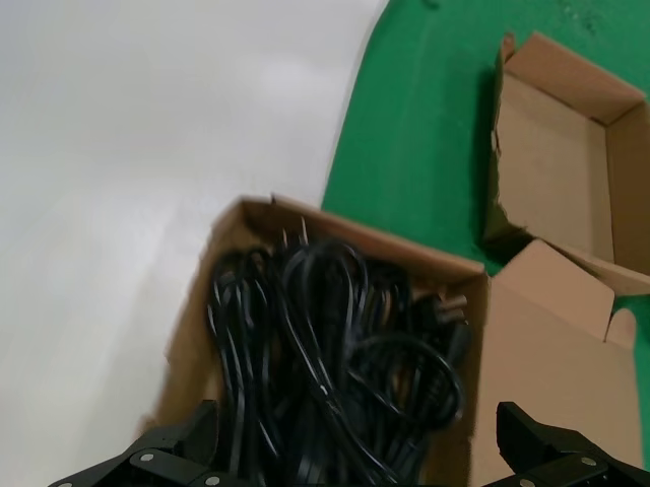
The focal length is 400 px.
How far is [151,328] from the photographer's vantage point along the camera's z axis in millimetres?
280

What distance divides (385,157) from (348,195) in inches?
2.39

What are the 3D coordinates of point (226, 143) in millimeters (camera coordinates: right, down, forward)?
(-86, -88, 341)

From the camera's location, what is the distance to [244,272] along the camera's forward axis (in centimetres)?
28.4

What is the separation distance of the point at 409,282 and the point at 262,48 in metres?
0.26

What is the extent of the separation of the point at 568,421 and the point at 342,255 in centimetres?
25.2

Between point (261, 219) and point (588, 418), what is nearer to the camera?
point (261, 219)

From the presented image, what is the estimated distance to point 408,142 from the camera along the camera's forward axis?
15.91 inches

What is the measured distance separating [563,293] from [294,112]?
0.30 m

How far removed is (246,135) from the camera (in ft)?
1.15

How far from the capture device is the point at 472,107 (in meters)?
0.45

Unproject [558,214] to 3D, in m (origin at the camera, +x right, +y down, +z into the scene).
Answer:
(0.257, -0.035, 0.440)

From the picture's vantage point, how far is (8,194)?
27.6 centimetres

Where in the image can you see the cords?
(325, 335)

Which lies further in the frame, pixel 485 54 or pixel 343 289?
pixel 485 54

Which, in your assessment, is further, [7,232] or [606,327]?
[606,327]

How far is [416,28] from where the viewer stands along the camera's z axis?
0.46 metres

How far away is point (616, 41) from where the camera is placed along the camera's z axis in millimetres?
595
